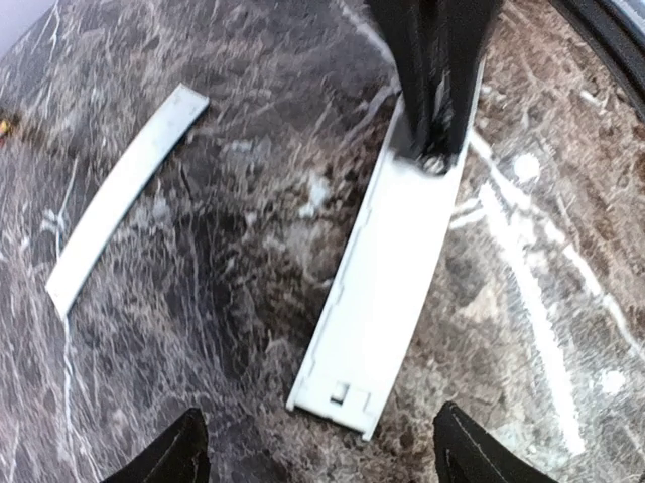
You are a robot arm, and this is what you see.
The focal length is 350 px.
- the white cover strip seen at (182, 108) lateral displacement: 7.4 centimetres to the left
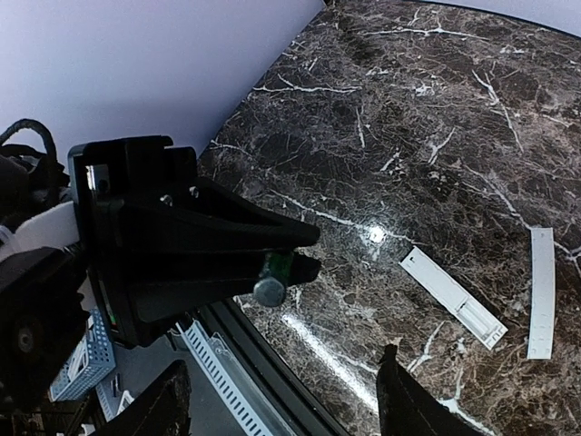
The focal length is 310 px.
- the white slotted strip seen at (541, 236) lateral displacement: 30.1 centimetres to the right
